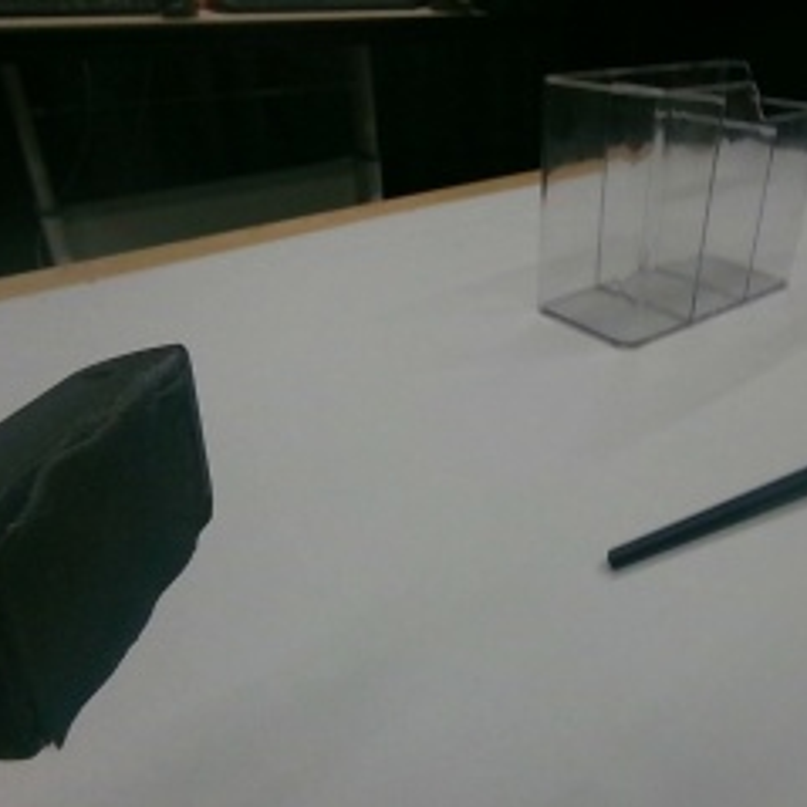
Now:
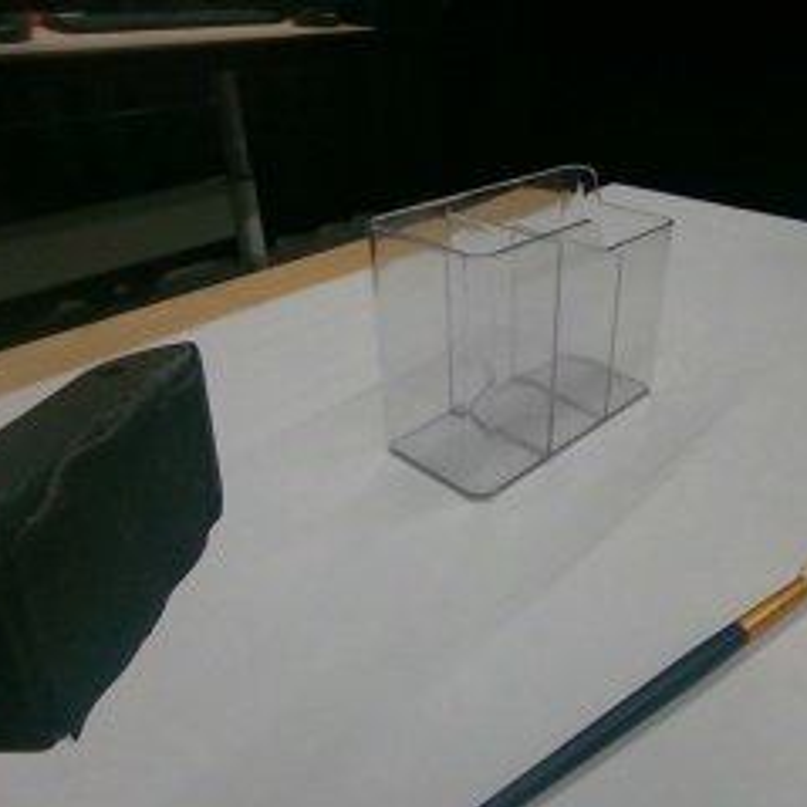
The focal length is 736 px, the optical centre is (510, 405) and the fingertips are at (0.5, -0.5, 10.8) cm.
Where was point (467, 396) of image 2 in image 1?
[615, 277]
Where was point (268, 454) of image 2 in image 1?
[425, 308]
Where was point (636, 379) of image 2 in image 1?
[775, 276]
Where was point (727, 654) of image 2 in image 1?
out of view
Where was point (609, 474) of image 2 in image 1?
[747, 346]
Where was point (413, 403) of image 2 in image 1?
[563, 280]
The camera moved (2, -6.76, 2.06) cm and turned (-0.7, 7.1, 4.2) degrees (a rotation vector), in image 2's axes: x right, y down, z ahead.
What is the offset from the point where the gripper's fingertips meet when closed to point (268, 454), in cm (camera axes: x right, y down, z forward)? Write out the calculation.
Same point in image 1: (425, 308)
Lens distortion: small
Without the rotation = (425, 308) rotated by (0.7, -7.1, -4.2) degrees = (323, 307)
Shift in y = 307 - 454 = -147 px
Pixels from centre = 307 - 405 = -98 px
Depth = (focal length × move down - pixels from centre × move ahead) / shift = (736 × (-6.76) - (-98) × 2.06) / (-147) = (-4975.36 - (-201.88)) / (-147) = -4773.48 / (-147) = 32.5 cm
Right of the camera = (x - centre x) × depth / focal length = (268 - 510) × 32.5 / 736 = -10.7 cm
Down from the camera = (y - centre y) × depth / focal length = (454 - 405) × 32.5 / 736 = 2.2 cm
From the fingertips = (right, down, depth) - fingertips = (-10.7, 2.2, 32.5) - (0.5, -0.5, 10.8) = (-11.2, 2.7, 21.7) cm
Between the fingers? no
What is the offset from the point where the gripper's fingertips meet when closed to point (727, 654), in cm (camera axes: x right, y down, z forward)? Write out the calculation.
Same point in image 1: out of view, so can't triangulate
Depth by eye ≈ 22.2 cm
Right of the camera = (x - centre x) × depth / focal length = (727 - 510) × 22.2 / 736 = 6.5 cm
Down from the camera = (y - centre y) × depth / focal length = (654 - 405) × 22.2 / 736 = 7.5 cm
From the fingertips = (right, down, depth) - fingertips = (6.5, 7.5, 22.2) - (0.5, -0.5, 10.8) = (6.0, 8.0, 11.4) cm
Between the fingers? no
